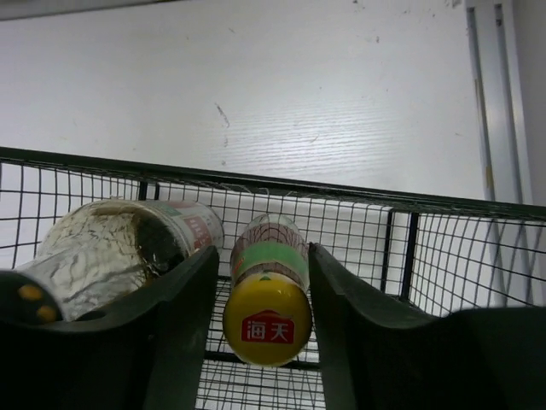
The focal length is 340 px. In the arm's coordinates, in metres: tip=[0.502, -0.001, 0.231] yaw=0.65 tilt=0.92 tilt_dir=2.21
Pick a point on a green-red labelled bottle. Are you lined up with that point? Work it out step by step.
Green-red labelled bottle: at (266, 286)
Where the gripper would land, going straight down: (263, 249)
Offset right in the picture: about 0.002 m
Offset up in the picture: about -0.011 m
Picture right, in the arm's axes = (cos(yaw), sin(yaw)) = (cos(0.65), sin(0.65)) = (0.796, 0.605)
Picture up, in the arm's axes = (-sin(yaw), cos(yaw)) = (-0.605, 0.796)
Move = offset right * picture right + offset up * picture up = 0.002 * (0.796, 0.605) + (-0.011) * (-0.605, 0.796) = (0.008, -0.008) m
Target = tip + move = (0.502, -0.001) + (0.008, -0.008) = (0.510, -0.009) m
Distance to move = sqrt(0.008^2 + (-0.008)^2) = 0.011 m
Lined up (within 0.02 m)? 0.011 < 0.02, so yes
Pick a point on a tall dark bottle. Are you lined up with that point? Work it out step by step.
Tall dark bottle: at (128, 248)
Where the gripper would land, going straight down: (263, 249)
Offset right in the picture: about -0.050 m
Offset up in the picture: about 0.003 m
Picture right, in the arm's axes = (cos(yaw), sin(yaw)) = (cos(0.65), sin(0.65)) = (0.796, 0.605)
Picture up, in the arm's axes = (-sin(yaw), cos(yaw)) = (-0.605, 0.796)
Move = offset right * picture right + offset up * picture up = -0.050 * (0.796, 0.605) + 0.003 * (-0.605, 0.796) = (-0.042, -0.028) m
Target = tip + move = (0.502, -0.001) + (-0.042, -0.028) = (0.460, -0.029) m
Distance to move = sqrt((-0.042)^2 + (-0.028)^2) = 0.050 m
Lined up (within 0.02 m)? 0.050 >= 0.02, so no
